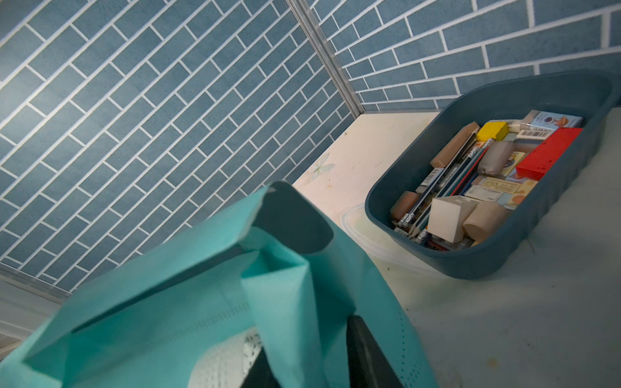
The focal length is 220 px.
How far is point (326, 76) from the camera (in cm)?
72.0
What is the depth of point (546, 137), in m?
0.247
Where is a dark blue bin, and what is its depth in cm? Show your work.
Location: (514, 94)
Endpoints: (446, 107), (556, 200)
Apparent span = sqrt((556 - 446)**2 + (200 - 107)**2) = 144 px
Actual span ~ 17.8 cm
Distance from the camera = focal length * actual span / apparent span = 220 * 17.8 / 144 = 27.2 cm
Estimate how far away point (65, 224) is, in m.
0.589
